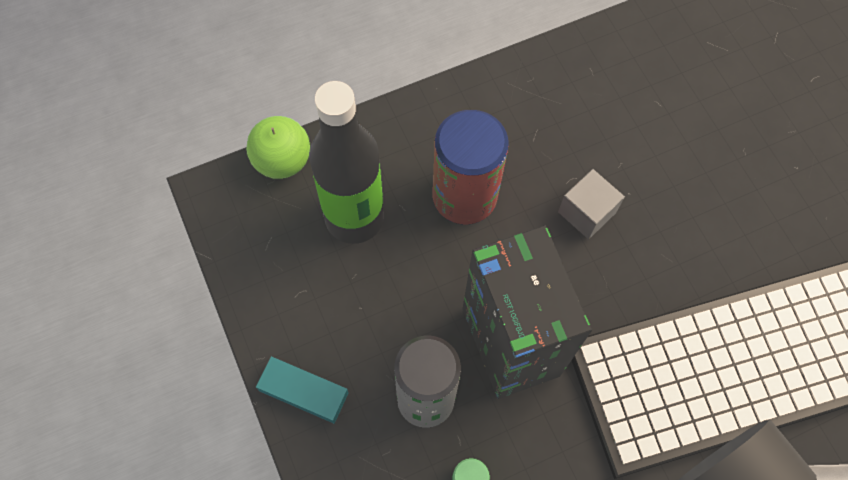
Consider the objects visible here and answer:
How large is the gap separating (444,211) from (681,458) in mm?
320

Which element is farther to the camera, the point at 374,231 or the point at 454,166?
the point at 374,231

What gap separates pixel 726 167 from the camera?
0.908m

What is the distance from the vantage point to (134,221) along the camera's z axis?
1531 mm

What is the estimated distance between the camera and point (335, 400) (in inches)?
31.40

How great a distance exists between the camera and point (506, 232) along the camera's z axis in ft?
2.885

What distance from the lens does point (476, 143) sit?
2.555 ft

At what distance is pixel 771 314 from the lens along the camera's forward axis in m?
0.833

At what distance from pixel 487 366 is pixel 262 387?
20.8 centimetres

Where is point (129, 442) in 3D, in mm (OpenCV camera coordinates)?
(-468, 322, 1392)

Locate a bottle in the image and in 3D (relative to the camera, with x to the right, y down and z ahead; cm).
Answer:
(346,167), at (-6.5, -6.0, 73.0)

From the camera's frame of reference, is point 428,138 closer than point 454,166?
No

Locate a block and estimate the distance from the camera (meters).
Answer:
[302, 390], 0.801 meters

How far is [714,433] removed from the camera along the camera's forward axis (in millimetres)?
791

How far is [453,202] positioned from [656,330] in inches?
8.95

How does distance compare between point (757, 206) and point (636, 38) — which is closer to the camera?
point (757, 206)

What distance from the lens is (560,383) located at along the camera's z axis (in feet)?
2.703

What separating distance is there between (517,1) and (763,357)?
1.065 m

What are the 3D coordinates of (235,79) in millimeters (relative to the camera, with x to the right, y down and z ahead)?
(-352, -300, 1637)
